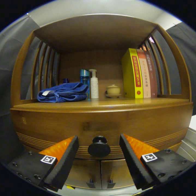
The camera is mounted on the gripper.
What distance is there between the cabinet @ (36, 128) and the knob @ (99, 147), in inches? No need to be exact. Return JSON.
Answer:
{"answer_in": 7}
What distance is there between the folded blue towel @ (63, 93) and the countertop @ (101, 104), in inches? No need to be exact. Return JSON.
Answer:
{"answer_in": 6}
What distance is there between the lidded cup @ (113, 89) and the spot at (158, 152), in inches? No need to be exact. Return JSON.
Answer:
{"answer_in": 16}
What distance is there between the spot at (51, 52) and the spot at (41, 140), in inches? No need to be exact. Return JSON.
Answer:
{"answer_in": 20}
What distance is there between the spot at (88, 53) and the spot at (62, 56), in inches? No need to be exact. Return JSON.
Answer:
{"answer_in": 8}
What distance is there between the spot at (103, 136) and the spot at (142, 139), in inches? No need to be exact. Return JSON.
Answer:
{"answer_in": 4}
